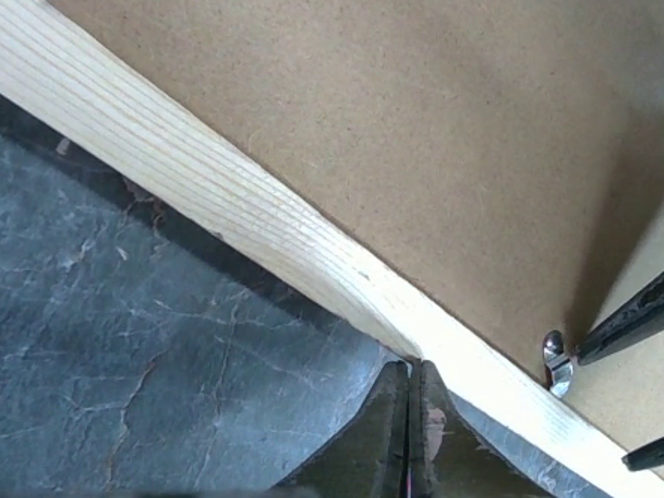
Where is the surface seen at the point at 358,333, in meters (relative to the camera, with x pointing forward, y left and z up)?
(0.161, -0.007, -0.021)

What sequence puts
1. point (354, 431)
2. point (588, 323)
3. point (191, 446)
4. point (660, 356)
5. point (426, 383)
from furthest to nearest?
point (660, 356), point (588, 323), point (191, 446), point (426, 383), point (354, 431)

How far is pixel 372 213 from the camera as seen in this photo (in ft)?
0.465

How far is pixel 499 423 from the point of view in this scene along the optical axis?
17.8 cm

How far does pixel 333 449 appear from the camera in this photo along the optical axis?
0.091m

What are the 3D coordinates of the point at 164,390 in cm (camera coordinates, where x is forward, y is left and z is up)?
(14.1, 3.5, -3.0)

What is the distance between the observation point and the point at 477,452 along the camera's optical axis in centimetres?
8.7

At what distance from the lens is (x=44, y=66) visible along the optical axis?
0.349 feet

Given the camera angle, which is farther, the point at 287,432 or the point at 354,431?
the point at 287,432

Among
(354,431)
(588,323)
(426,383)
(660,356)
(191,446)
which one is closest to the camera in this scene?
(354,431)

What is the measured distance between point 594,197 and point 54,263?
0.433ft

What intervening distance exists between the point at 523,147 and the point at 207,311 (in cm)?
8.4

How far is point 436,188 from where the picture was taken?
0.148 meters

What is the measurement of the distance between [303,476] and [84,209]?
69 mm

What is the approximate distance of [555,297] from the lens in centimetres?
17.5

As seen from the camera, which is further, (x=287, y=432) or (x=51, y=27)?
(x=287, y=432)

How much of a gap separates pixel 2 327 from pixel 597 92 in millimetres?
144

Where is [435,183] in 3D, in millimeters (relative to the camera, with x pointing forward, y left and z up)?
(147, -24, 15)

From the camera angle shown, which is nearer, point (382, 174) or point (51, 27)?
point (51, 27)

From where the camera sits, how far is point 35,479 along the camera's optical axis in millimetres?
132

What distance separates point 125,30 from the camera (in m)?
0.112

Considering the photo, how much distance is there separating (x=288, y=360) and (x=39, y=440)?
0.052 metres
